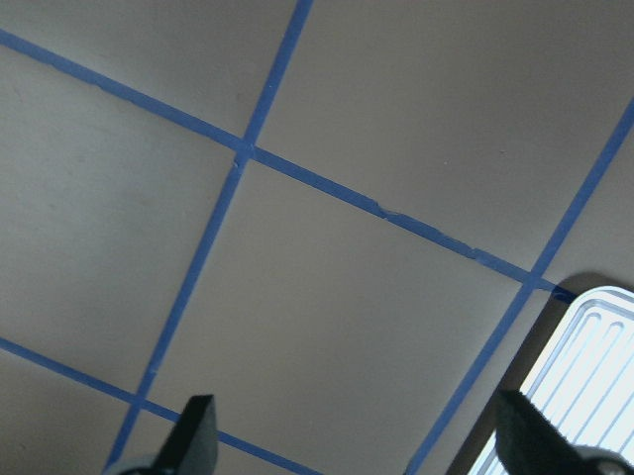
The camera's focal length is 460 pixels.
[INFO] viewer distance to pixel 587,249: 13 inches.
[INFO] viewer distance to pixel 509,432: 5 inches.
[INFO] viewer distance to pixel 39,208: 14 inches.
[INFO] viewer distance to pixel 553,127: 13 inches.
